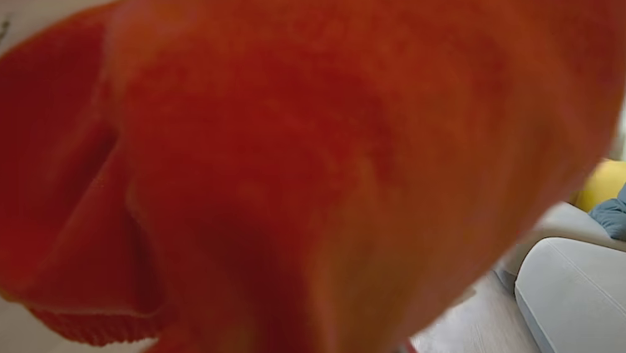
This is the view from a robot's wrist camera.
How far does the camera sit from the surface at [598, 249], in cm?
141.9 cm
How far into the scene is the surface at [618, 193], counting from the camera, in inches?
77.9 in
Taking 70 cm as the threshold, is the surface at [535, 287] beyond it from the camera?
yes
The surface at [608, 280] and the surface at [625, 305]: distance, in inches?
6.1 in
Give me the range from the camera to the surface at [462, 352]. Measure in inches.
51.5 in
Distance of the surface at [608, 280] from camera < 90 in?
yes
